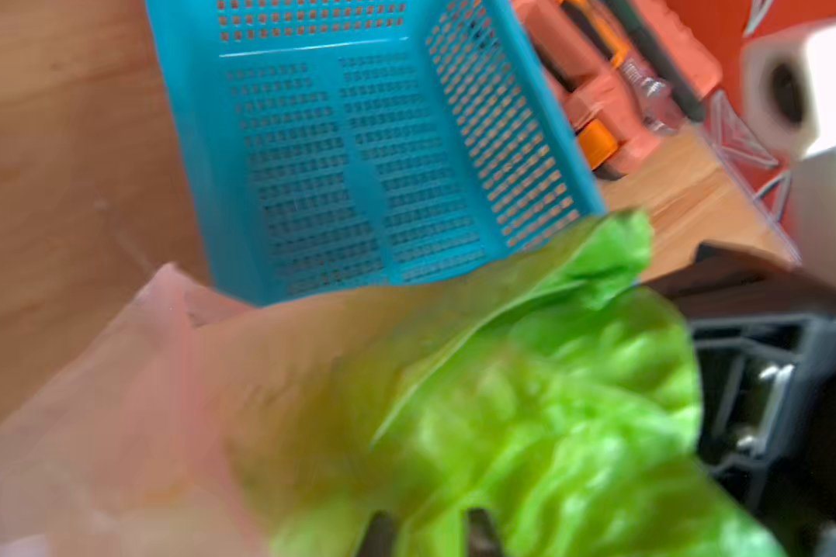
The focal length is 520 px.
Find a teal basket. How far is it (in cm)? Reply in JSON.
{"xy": [383, 159], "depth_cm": 45.8}
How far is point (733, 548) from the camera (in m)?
0.097
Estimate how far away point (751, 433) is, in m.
0.150
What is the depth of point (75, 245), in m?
0.356
